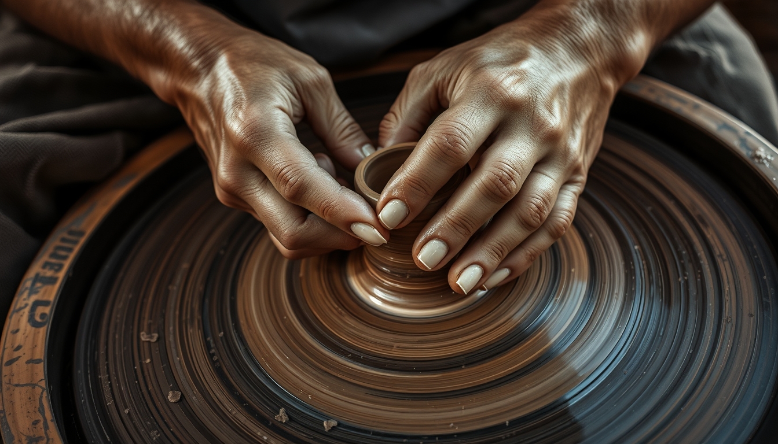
**Question:** Guess the length of the clay cylinder. I need it in cm. Format: JSON
**Answer:** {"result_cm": 9.5}

